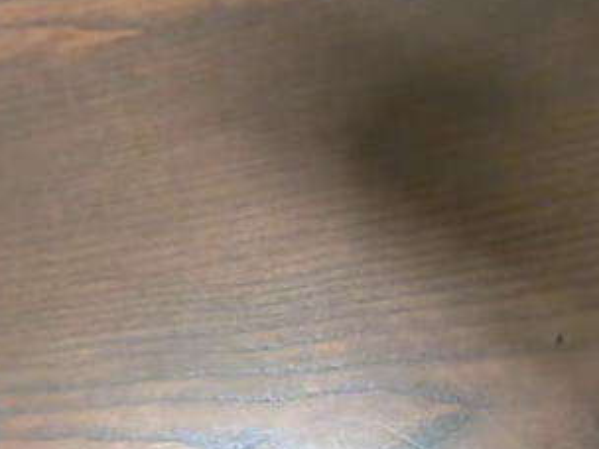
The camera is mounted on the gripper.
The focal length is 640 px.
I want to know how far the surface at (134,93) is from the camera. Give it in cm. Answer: 28.3
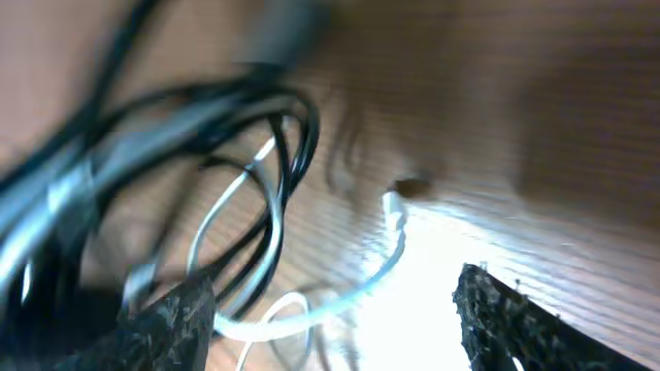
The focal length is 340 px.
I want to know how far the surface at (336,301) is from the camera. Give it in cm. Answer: 17.5
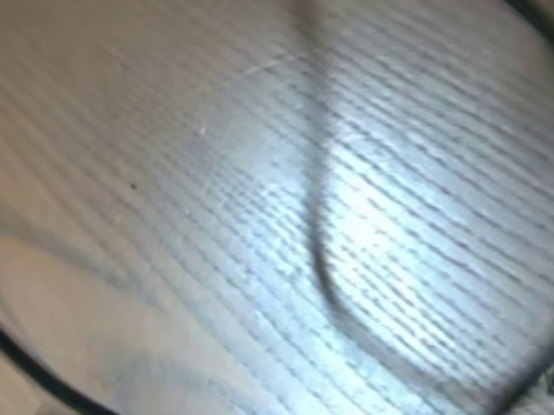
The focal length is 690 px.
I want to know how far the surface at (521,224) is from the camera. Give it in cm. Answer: 17.8
